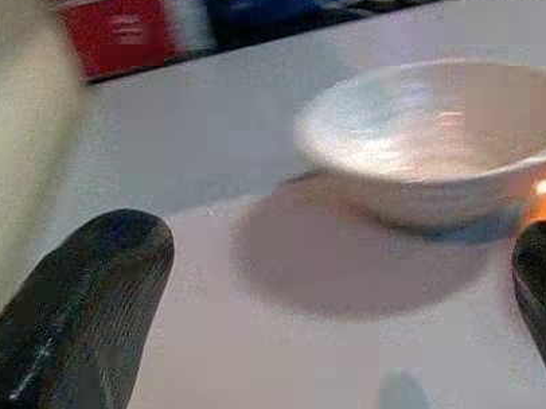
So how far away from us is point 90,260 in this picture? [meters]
roughly 0.076m
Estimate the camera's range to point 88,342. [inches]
roughly 2.7in
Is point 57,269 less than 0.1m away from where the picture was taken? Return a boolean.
true
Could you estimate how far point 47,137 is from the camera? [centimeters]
roughly 58.0cm
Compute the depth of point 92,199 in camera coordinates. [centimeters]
roughly 44.4cm
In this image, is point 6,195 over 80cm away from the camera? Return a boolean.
false
